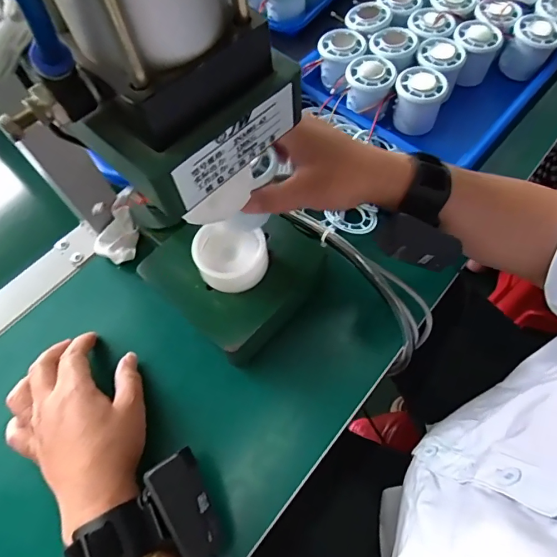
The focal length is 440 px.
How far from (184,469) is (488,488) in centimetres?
19.9

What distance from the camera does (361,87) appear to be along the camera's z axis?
47.6 cm

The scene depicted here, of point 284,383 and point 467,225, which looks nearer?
point 467,225

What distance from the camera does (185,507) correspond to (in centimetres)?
30.8

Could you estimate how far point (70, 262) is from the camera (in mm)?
457

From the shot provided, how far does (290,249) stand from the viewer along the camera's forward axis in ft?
1.355

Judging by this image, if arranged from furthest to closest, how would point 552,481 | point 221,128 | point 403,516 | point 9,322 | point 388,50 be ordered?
1. point 388,50
2. point 9,322
3. point 403,516
4. point 552,481
5. point 221,128

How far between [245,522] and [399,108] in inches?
17.49

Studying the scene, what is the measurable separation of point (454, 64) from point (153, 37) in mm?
433

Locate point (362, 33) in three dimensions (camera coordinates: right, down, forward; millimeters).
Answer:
(103, -299, 510)

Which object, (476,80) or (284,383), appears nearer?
(284,383)

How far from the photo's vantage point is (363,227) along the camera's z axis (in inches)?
17.31

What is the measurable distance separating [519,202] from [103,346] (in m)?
0.403

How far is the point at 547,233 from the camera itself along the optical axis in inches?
14.33

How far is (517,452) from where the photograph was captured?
0.273m

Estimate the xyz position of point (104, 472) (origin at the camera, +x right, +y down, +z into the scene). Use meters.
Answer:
(-0.117, 0.131, 0.313)

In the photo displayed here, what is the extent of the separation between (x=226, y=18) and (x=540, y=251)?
13.20 inches

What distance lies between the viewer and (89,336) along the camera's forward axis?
40.0cm

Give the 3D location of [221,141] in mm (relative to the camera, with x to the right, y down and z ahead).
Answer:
(-26, -64, 200)

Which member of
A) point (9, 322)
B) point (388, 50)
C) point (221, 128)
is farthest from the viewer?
point (388, 50)

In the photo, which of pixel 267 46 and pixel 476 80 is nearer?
pixel 267 46

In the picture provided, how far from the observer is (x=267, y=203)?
1.007 feet

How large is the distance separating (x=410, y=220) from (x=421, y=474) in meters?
0.211
